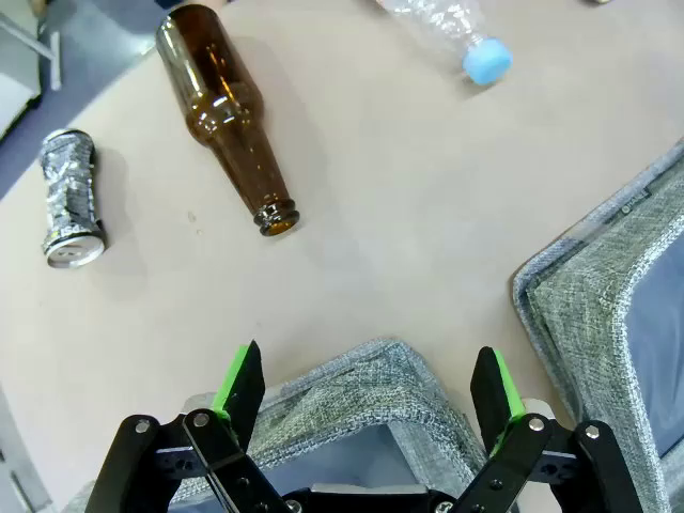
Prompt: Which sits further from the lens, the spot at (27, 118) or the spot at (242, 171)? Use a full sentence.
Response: Comparing how far the spot at (242, 171) and the spot at (27, 118) are from the camera, the farther is the spot at (27, 118).

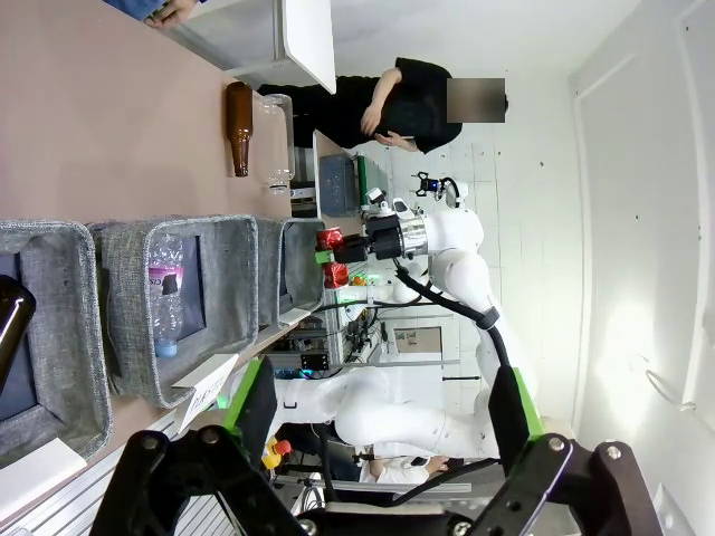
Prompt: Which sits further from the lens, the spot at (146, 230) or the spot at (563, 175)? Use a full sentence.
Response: Comparing how far the spot at (563, 175) and the spot at (146, 230) are from the camera, the farther is the spot at (563, 175).

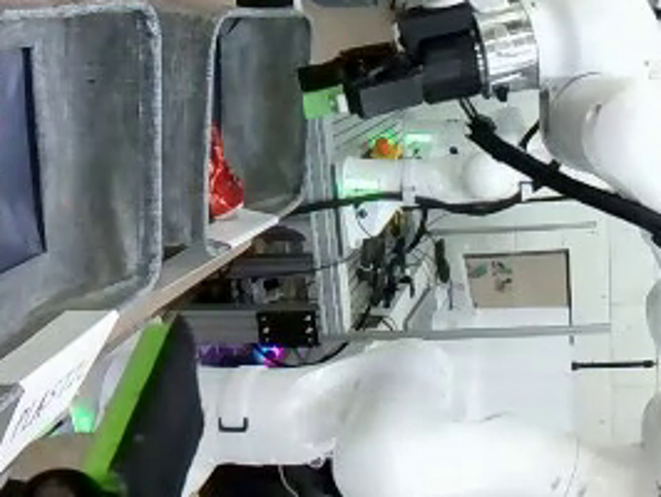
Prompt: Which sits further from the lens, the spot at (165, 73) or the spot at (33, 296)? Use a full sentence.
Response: Comparing how far the spot at (33, 296) and the spot at (165, 73) are from the camera, the farther is the spot at (165, 73).

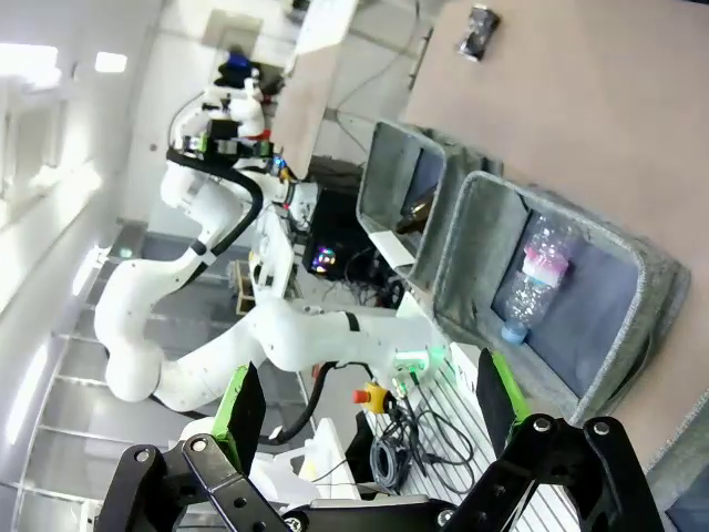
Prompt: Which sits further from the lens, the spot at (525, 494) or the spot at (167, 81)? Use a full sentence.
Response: Comparing how far the spot at (167, 81) and the spot at (525, 494) are from the camera, the farther is the spot at (167, 81).

